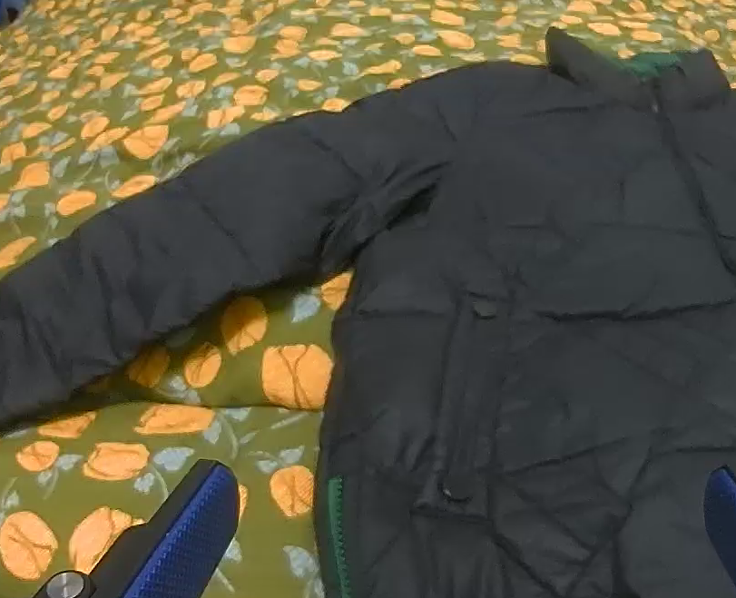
- the point at (x=71, y=493) depth: 25 centimetres
- the point at (x=690, y=492) depth: 20 centimetres
- the point at (x=410, y=116) depth: 45 centimetres
- the point at (x=491, y=401) depth: 26 centimetres
- the point at (x=665, y=229) depth: 35 centimetres
